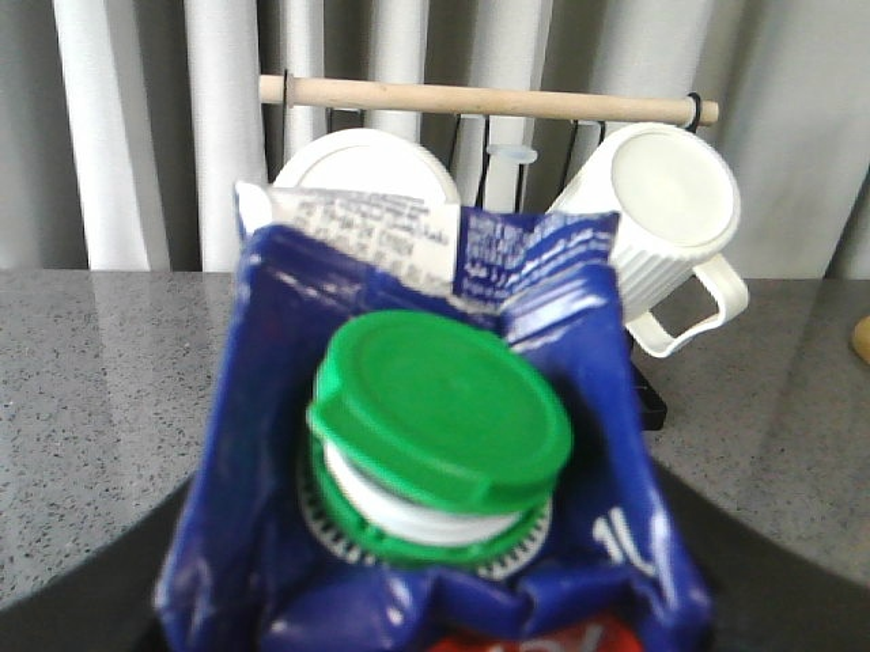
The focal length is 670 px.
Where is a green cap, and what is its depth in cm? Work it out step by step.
Pixel: (427, 401)
Edge pixels: (320, 368), (566, 460)
Size in the image = sqrt((566 - 320)^2 + (460 - 368)^2) = 263 px
Real size ≈ 3.1 cm
Depth = focal length * real size / size in the image = 670 * 3.1 / 263 = 7.9 cm
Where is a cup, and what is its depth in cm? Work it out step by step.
Pixel: (654, 173)
Edge pixels: (606, 137), (725, 321)
Size in the image = sqrt((725 - 606)^2 + (321 - 137)^2) = 219 px
Real size ≈ 10.1 cm
Depth = focal length * real size / size in the image = 670 * 10.1 / 219 = 30.9 cm
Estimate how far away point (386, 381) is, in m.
0.080
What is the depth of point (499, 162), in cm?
37.5
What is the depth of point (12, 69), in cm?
47.1
